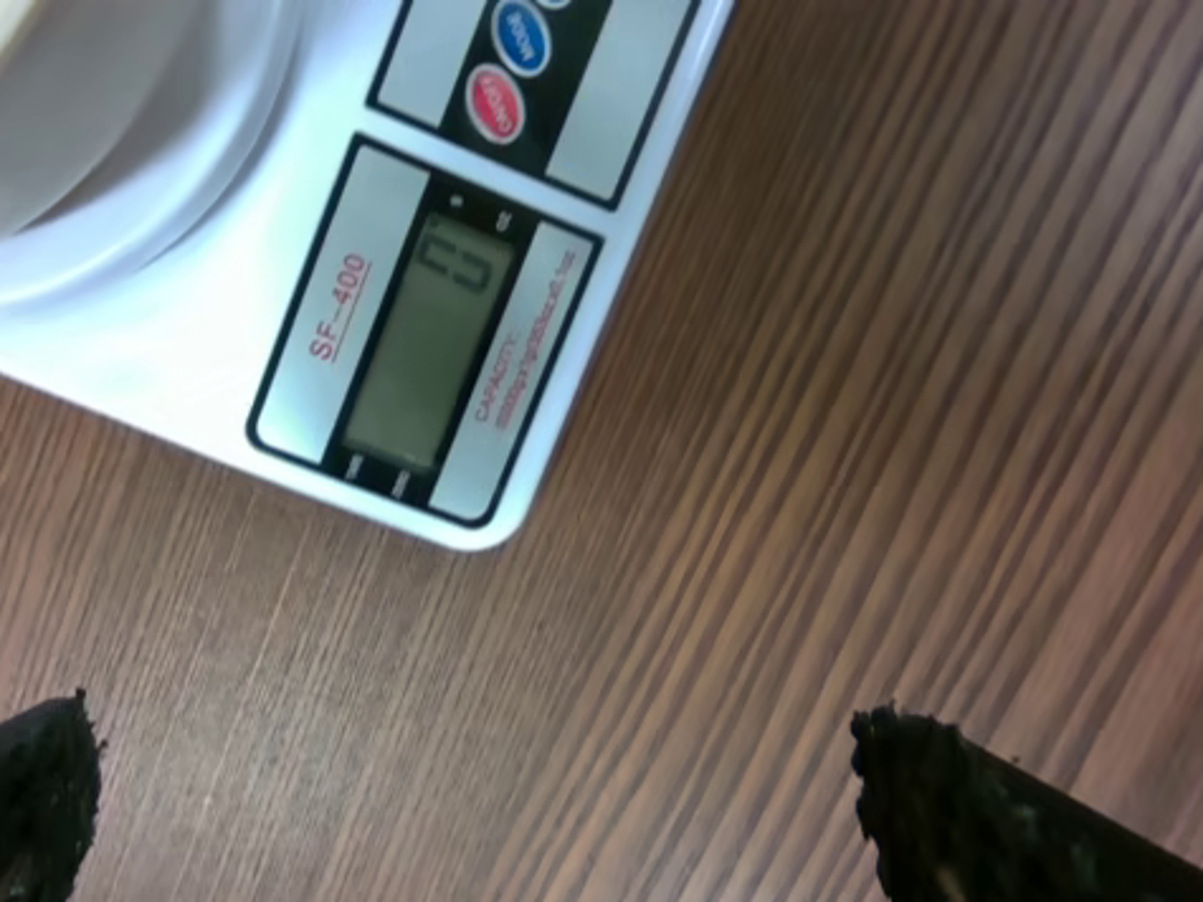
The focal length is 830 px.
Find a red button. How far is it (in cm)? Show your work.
Location: (492, 100)
Edges: (477, 68), (513, 140)
Span in pixels = √((513 - 477)² + (140 - 68)²) = 80 px
True span ≈ 1.6 cm
Distance from the camera = focal length × true span / span in pixels = 830 × 1.6 / 80 = 16.6 cm
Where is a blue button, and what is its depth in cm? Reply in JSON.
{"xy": [522, 36], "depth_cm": 16.6}
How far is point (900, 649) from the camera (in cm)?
19.6
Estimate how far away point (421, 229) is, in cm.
16.9
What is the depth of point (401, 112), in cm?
16.6
